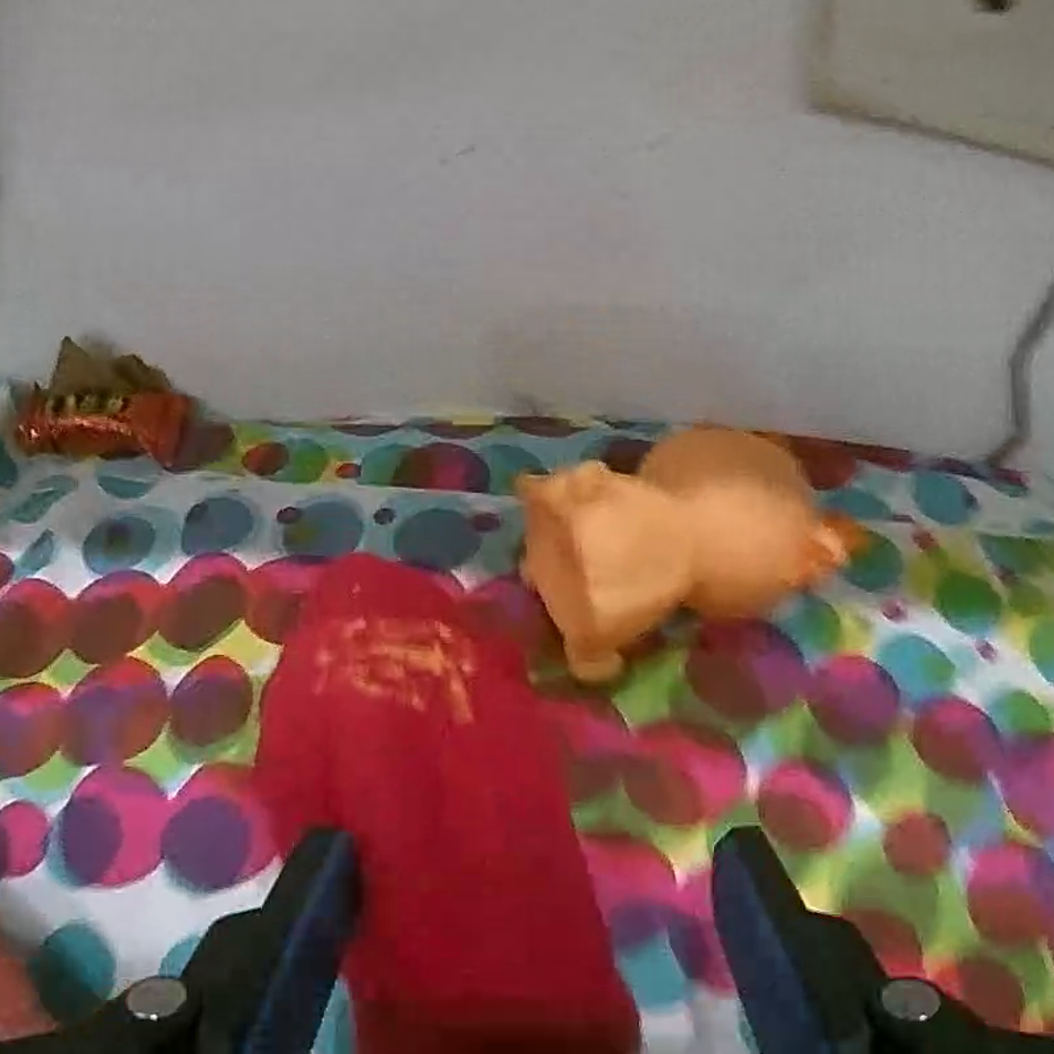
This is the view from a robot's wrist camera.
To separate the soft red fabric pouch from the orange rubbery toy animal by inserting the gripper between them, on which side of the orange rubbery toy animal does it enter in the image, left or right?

left

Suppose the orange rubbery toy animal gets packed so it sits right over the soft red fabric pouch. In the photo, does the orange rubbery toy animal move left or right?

left

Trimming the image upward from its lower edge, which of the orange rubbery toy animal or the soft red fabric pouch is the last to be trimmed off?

the orange rubbery toy animal

